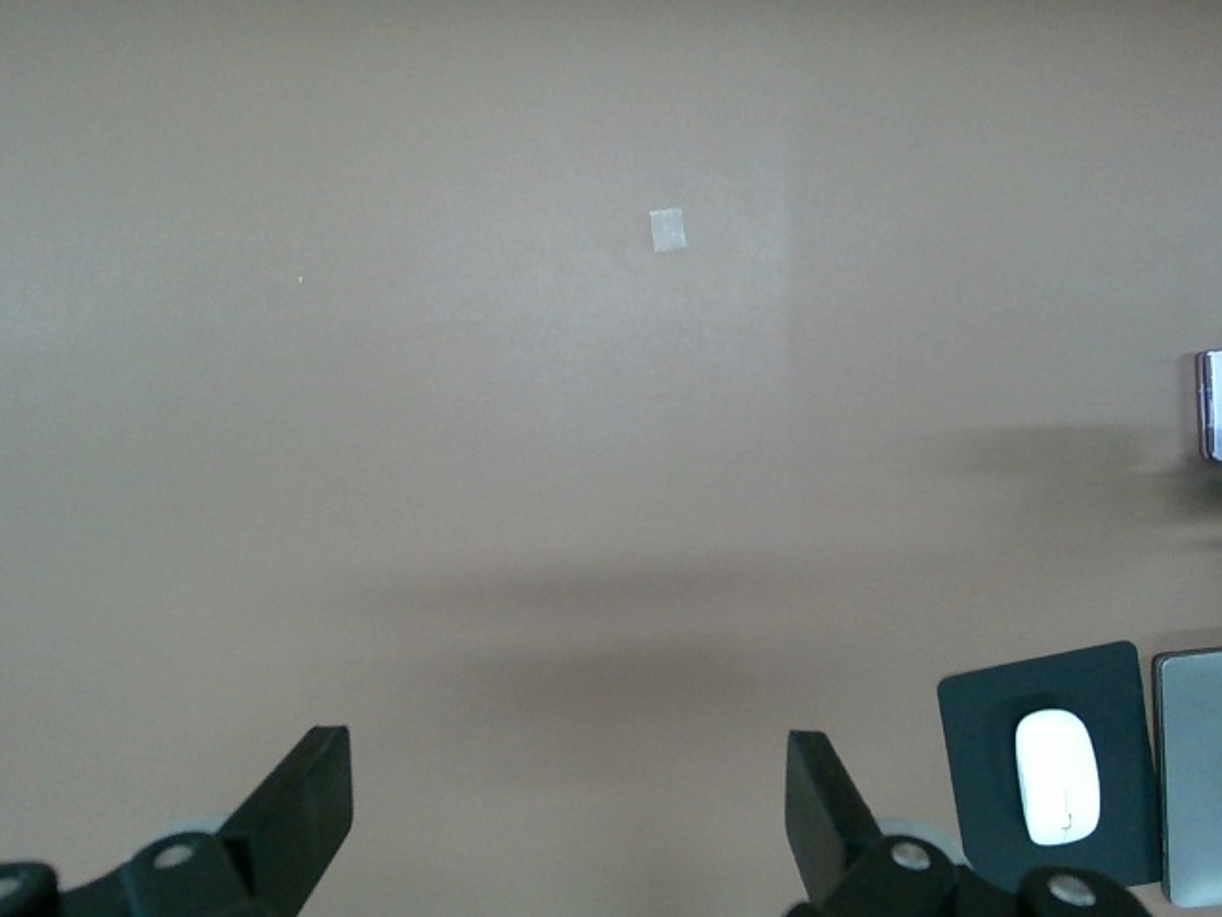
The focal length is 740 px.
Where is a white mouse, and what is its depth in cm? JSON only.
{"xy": [1054, 753], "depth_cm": 56.9}
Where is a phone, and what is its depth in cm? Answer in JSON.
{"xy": [1186, 677], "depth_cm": 57.5}
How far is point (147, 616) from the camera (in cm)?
57.8
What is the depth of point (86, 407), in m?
0.562
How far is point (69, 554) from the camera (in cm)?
57.3
